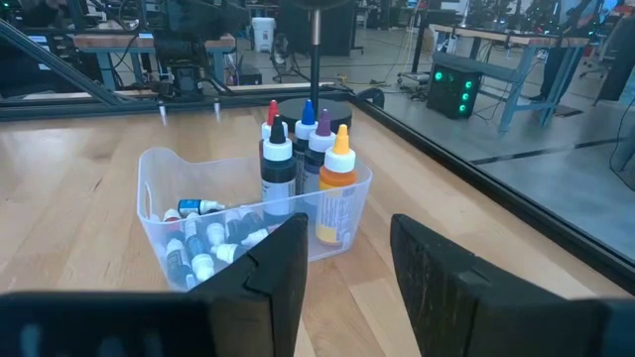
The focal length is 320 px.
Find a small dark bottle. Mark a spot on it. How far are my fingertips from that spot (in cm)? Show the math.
Where the fingertips would meet: at (347, 234), depth ≈ 10.9 cm
Small dark bottle: at (276, 172), depth ≈ 30.4 cm
Ahead = object depth - fingertip depth = 30.4 - 10.9 = 19.5 cm
Right of the fingertips ≈ -4.9 cm
Down from the fingertips ≈ -2.6 cm
Straight-line distance = √(ahead² + right² + down²) = √(19.5² + (-4.9)² + (-2.6)²) = 20.3 cm
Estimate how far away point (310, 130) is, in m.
0.34
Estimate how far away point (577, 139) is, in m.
3.06
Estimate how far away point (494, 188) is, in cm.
42.3
